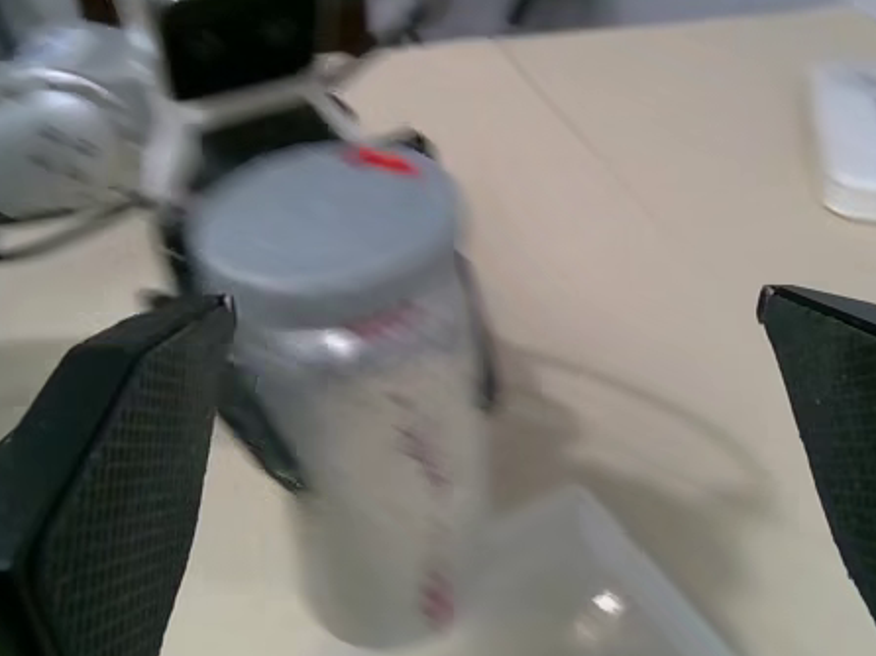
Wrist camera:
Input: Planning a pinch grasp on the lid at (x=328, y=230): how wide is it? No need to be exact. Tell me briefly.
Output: About 51 mm across.
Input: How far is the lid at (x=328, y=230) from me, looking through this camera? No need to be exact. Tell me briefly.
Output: 147 mm, roughly.
